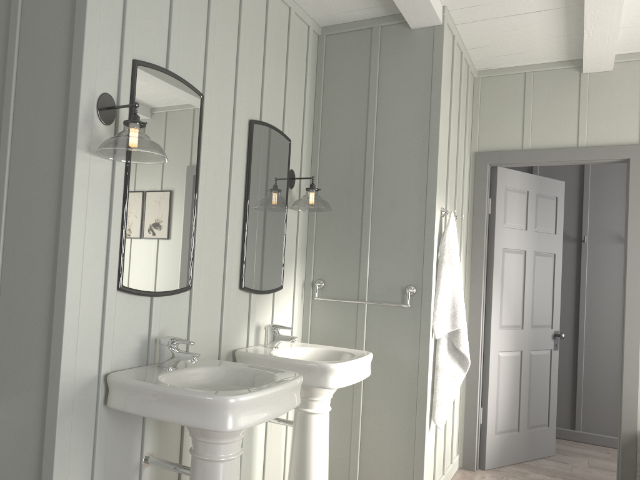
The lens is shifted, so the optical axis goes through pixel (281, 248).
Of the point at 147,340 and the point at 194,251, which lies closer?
the point at 147,340

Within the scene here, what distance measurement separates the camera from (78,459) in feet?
6.03

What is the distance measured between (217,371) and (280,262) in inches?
37.3

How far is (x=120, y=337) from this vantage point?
1.99 m

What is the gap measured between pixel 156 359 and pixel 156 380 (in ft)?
0.91

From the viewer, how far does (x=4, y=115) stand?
197 centimetres

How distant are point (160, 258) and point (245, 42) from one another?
119 cm

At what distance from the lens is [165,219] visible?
7.10 ft

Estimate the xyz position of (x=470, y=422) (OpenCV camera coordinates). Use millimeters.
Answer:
(1293, 1189, 3784)

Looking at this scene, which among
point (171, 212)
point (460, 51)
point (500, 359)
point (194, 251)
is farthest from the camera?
point (500, 359)

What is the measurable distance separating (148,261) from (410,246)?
1549 mm

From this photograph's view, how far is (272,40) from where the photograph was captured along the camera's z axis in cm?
289

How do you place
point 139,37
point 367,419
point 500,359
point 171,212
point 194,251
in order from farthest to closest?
point 500,359 → point 367,419 → point 194,251 → point 171,212 → point 139,37

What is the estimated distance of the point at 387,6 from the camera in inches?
121

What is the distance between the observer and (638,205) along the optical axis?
3401 millimetres

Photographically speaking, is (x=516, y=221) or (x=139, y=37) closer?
(x=139, y=37)

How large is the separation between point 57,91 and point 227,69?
0.90 m

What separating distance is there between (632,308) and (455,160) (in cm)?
141

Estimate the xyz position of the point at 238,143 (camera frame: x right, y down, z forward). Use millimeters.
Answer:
(-202, -497, 2611)

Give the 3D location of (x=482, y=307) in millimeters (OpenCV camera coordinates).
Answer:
(1394, 405, 3824)

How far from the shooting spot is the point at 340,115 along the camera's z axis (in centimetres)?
329

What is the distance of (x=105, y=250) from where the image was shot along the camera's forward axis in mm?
1915

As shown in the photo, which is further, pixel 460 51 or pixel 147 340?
pixel 460 51
